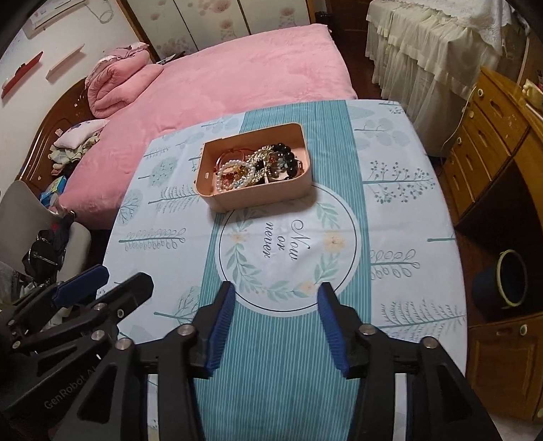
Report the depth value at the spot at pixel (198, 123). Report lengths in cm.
It's roughly 74.9 centimeters from the lens.
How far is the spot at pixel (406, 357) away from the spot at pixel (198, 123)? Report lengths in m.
The distance is about 0.877 meters.
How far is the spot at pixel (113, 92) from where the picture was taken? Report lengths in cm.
Estimated at 120.2 centimeters.
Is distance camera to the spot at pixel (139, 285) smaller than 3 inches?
no
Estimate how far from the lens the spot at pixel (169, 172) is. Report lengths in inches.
It's 17.4 inches away.
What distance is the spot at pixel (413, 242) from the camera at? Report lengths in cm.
Looks like 25.1 centimeters.
